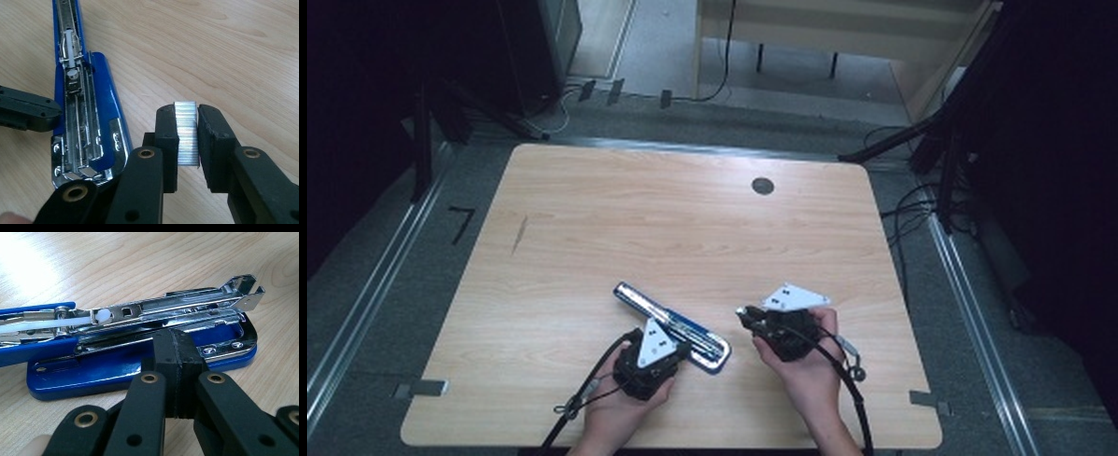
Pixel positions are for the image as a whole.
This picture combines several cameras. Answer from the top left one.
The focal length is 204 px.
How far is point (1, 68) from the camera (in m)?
0.21
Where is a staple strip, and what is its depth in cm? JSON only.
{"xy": [187, 135], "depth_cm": 9.3}
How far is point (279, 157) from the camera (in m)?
0.15
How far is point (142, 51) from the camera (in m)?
0.21
